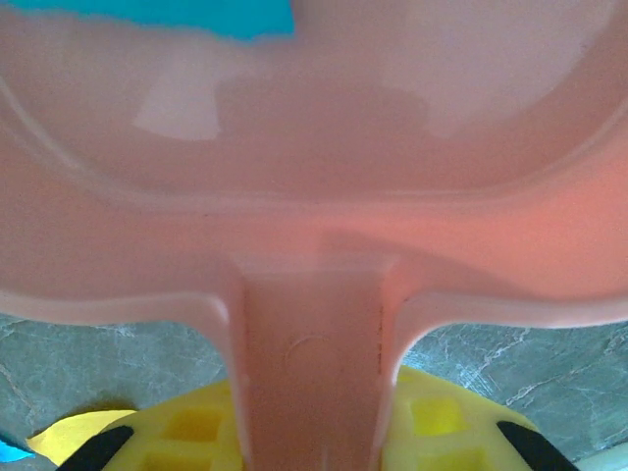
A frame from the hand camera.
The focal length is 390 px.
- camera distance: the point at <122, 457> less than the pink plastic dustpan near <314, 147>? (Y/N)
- Y
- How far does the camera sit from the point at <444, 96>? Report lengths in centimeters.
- 7.5 cm
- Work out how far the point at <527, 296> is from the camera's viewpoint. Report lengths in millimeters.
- 60 mm
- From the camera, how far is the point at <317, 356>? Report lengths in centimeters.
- 6.2 cm
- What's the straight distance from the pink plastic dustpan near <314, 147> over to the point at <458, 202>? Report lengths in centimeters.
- 3.1 cm
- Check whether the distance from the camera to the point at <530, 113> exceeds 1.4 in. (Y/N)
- Y
